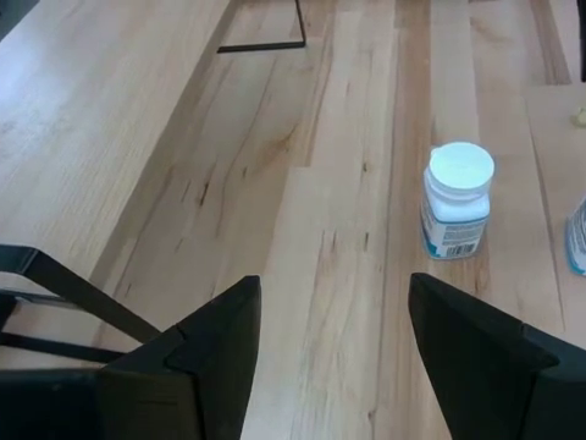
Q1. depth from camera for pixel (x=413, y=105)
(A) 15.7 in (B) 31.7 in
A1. A

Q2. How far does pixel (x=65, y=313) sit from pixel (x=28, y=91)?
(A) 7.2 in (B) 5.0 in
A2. A

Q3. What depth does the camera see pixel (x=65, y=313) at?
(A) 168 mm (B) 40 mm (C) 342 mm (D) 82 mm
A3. C

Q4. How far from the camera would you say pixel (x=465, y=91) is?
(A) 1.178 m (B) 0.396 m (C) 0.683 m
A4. B

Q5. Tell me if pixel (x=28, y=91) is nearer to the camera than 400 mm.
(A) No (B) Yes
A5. B

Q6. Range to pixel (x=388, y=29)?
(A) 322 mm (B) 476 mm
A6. B

